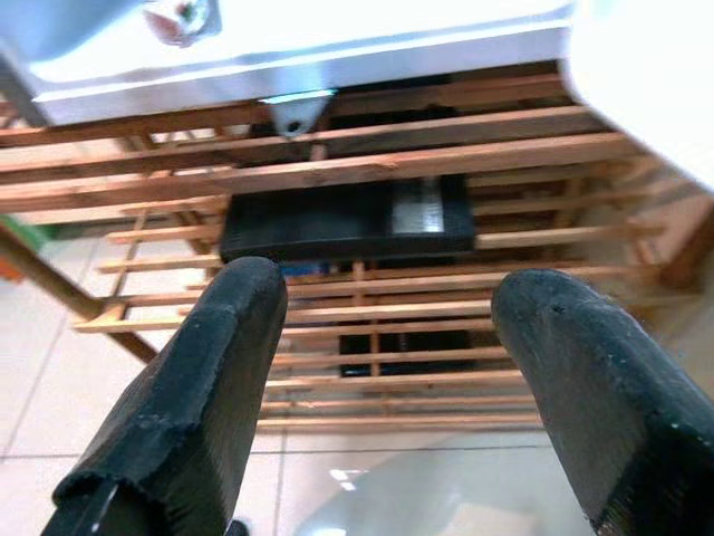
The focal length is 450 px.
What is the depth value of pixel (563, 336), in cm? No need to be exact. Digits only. 7
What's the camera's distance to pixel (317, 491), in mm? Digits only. 761
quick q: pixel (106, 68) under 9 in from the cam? no
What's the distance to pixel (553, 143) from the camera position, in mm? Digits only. 258
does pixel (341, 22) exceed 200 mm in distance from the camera yes
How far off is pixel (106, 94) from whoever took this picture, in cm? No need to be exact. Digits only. 30
